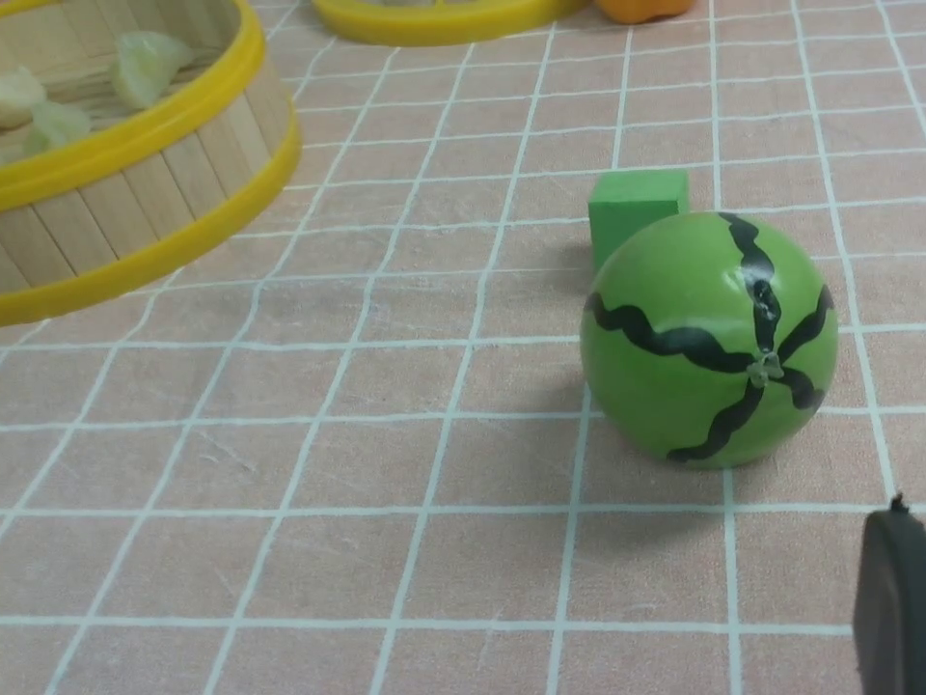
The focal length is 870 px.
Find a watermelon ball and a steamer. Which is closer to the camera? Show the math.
Watermelon ball: at (709, 333), depth ≈ 23.2 cm
Steamer: at (120, 211), depth ≈ 37.5 cm
Depths: 23.2 < 37.5
Closer: watermelon ball
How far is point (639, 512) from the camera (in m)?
0.28
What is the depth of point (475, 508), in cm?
28.4
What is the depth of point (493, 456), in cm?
29.9
